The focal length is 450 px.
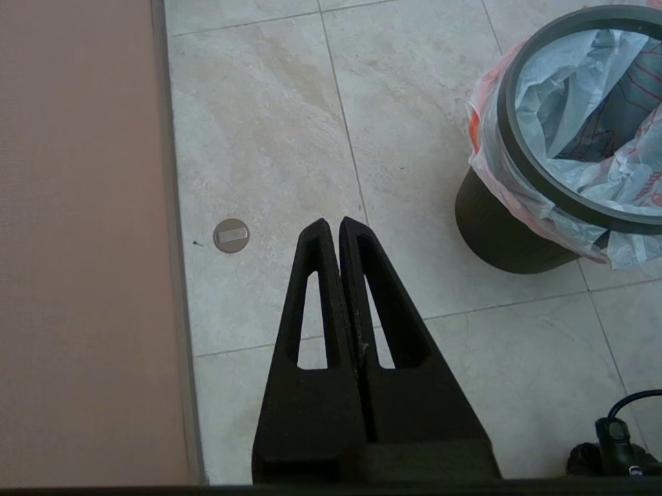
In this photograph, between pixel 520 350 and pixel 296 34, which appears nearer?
pixel 520 350

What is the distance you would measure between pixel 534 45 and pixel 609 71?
120 mm

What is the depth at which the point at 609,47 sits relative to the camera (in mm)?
524

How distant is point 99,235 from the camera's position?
41.8 cm

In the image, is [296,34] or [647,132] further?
[296,34]

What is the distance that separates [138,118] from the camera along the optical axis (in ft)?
1.941

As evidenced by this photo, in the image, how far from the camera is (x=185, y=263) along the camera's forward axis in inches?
27.16

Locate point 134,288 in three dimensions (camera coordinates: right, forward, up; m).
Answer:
(-0.219, 0.481, -0.045)

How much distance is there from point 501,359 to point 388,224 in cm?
25.9

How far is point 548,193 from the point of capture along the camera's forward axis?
44.6 cm

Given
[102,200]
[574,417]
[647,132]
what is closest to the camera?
[102,200]

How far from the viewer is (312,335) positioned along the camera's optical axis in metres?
0.669

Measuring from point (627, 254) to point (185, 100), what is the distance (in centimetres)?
69.5

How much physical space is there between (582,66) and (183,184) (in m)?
0.579

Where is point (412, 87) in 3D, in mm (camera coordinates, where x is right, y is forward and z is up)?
(142, 816, 287)

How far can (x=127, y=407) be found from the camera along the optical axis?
42.3 cm

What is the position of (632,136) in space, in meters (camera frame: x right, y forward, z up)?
(0.365, 0.575, 0.135)

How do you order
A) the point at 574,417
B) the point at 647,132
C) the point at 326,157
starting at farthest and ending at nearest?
the point at 326,157 → the point at 574,417 → the point at 647,132

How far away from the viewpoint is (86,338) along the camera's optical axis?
36.9 cm

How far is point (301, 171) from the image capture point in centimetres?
75.2

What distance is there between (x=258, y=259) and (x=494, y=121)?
0.390m

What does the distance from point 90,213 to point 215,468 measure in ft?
1.315

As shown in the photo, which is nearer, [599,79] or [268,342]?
[599,79]
